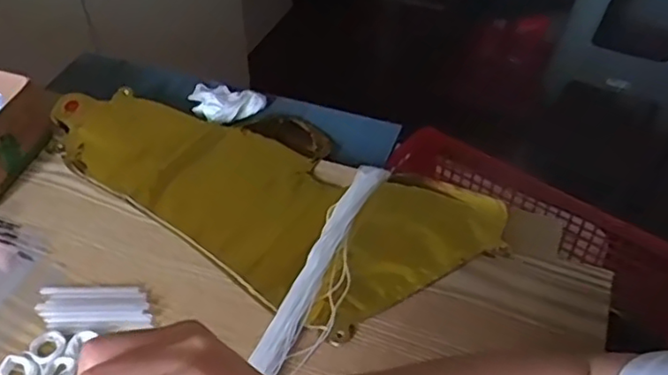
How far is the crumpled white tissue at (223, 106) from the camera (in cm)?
68.2
